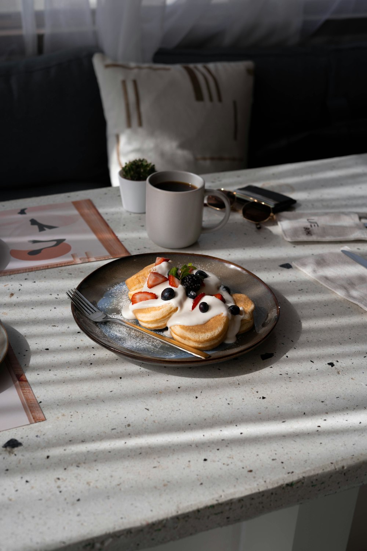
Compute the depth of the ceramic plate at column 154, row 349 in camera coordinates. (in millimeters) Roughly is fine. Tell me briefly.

931 mm or so.

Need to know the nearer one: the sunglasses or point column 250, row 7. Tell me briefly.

The sunglasses.

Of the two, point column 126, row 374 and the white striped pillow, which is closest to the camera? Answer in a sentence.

Point column 126, row 374 is closer.

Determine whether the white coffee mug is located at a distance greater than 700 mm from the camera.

Yes

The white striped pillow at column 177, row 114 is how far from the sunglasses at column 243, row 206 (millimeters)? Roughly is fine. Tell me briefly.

538 mm

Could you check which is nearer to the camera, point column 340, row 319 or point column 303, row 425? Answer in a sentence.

Point column 303, row 425 is closest.

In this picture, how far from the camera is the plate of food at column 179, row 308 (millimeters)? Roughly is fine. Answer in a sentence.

It's about 952 mm away.

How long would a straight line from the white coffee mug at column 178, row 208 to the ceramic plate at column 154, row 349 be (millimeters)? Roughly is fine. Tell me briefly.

Around 275 mm.

